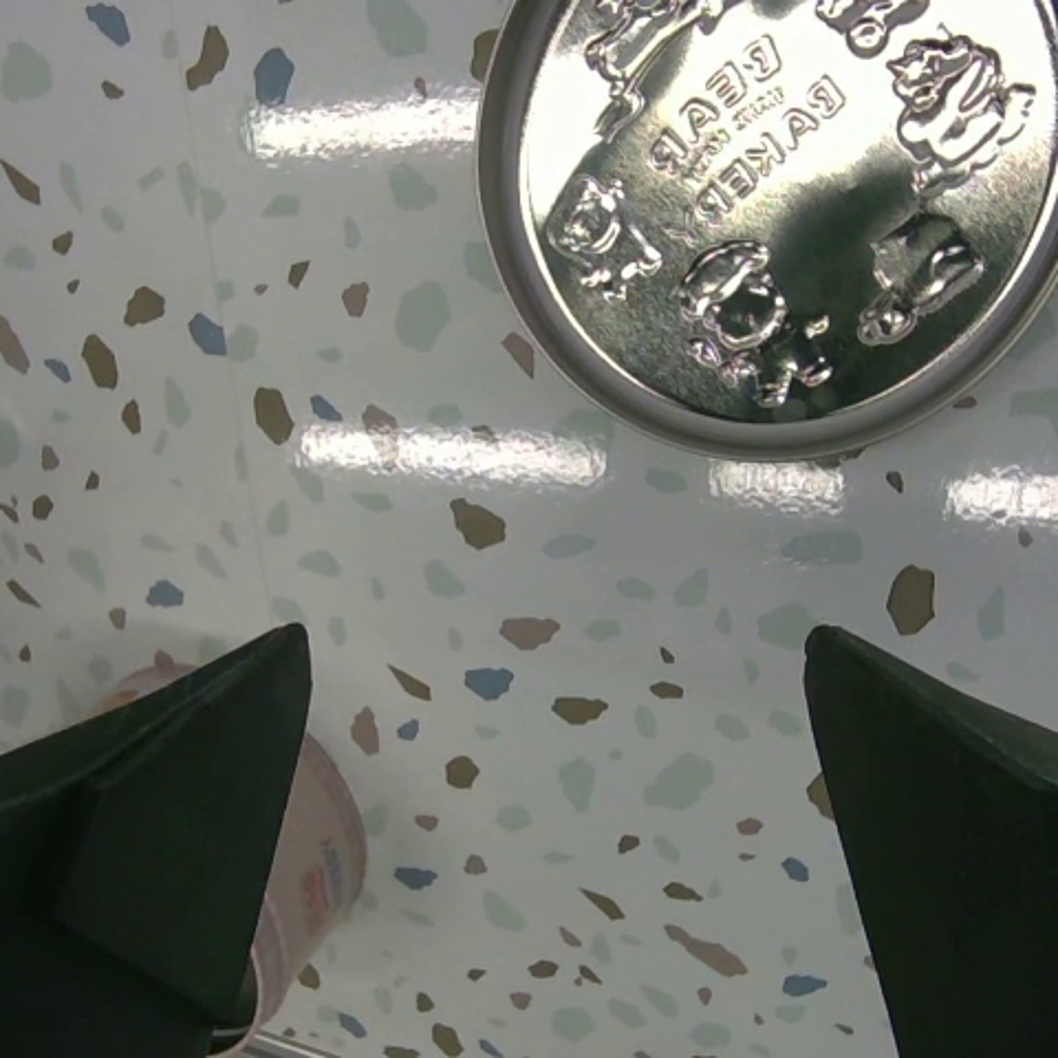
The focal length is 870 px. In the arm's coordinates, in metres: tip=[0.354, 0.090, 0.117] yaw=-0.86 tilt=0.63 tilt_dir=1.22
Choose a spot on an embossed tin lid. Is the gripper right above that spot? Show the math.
Embossed tin lid: pixel (779, 219)
Where the gripper would land: (687, 488)
Error right in the picture ≈ 0.021 m
Error up in the picture ≈ 0.070 m
Picture right, in the arm's axes = (cos(yaw), sin(yaw)) = (cos(-0.86), sin(-0.86)) = (0.652, -0.758)
Picture up, in the arm's axes = (-sin(yaw), cos(yaw)) = (0.758, 0.652)
Move = error right × picture right + error up × picture up = 0.021 × (0.652, -0.758) + 0.070 × (0.758, 0.652) = (0.067, 0.030) m
Target = tip + move = (0.354, 0.090) + (0.067, 0.030) = (0.421, 0.120) m
Distance to move = √(0.067² + 0.030²) = 0.073 m
Lined up (within 0.02 m)? 0.073 ≥ 0.02, so no
